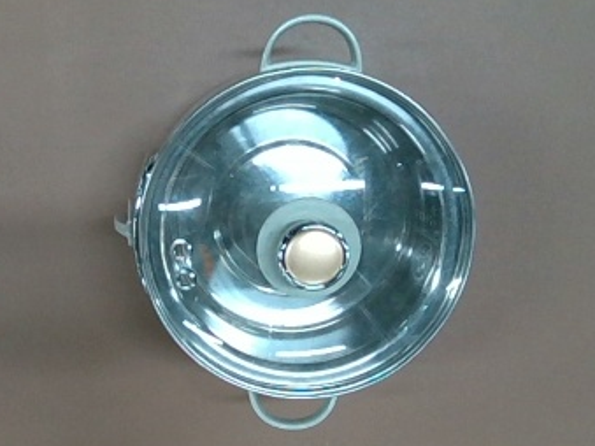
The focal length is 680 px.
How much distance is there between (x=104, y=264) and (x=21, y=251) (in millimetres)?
77

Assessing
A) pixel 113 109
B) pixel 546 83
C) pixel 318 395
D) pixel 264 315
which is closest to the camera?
pixel 318 395

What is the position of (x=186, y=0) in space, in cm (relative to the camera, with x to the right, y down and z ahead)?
(-9.5, -18.9, 58.3)

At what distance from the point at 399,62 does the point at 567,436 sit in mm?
395

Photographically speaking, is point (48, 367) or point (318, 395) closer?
point (318, 395)

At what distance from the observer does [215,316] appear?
0.521 metres

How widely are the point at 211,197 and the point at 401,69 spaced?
0.200 m

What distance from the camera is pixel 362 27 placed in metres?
0.604

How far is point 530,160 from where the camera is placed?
2.094 feet

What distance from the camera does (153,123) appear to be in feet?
1.956

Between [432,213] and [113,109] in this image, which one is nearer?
[432,213]

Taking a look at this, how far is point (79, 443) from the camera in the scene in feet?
2.082

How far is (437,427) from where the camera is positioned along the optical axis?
0.670 m

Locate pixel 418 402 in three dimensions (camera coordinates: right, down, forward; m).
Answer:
(0.115, 0.174, 0.664)

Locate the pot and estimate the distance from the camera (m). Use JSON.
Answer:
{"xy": [306, 248], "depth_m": 0.443}

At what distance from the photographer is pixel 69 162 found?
1.945ft

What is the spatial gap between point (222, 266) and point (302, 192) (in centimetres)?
9.1

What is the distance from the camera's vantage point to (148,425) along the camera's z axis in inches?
25.18
